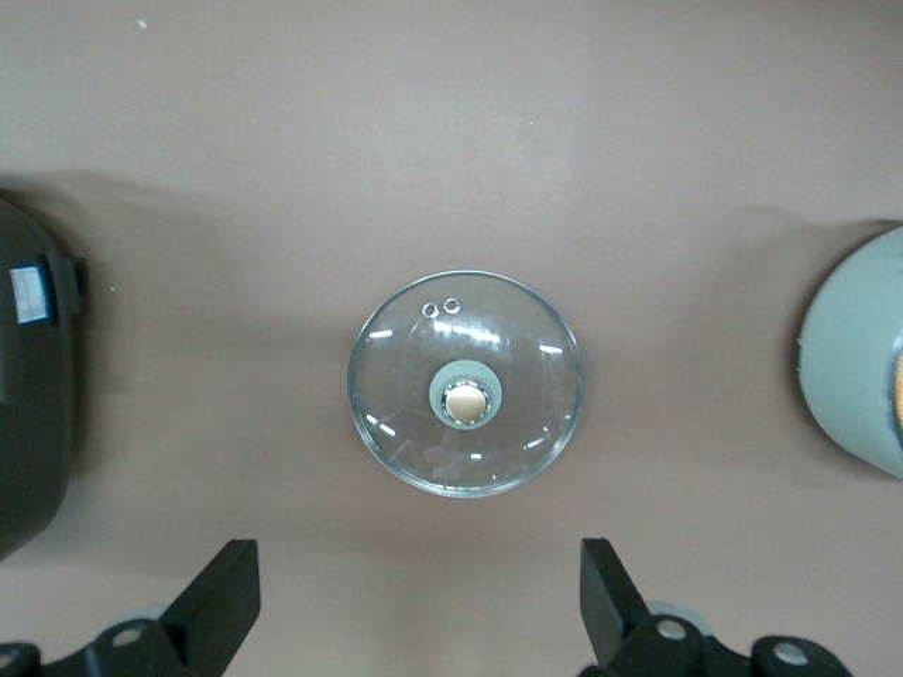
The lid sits 34.1 cm from the gripper's fingertips.
